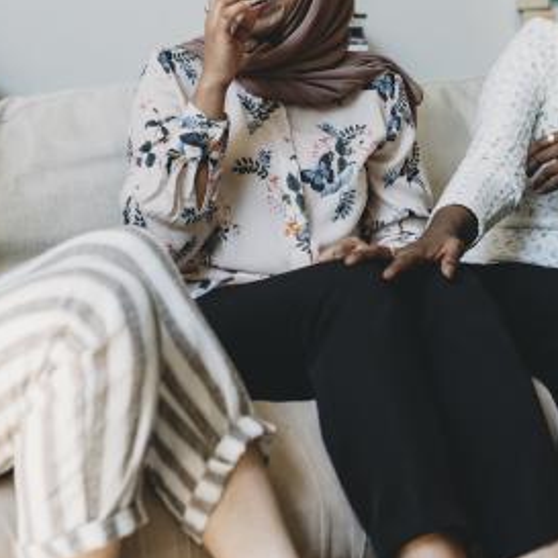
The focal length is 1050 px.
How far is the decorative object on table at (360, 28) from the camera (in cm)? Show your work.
Edges: (359, 12), (358, 51)
Actual span ≈ 8.8 cm
Span in pixels = √((359 − 358)² + (51 − 12)²) = 39 px
Depth = focal length × actual span / span in pixels = 1050 × 8.8 / 39 = 236.9 cm
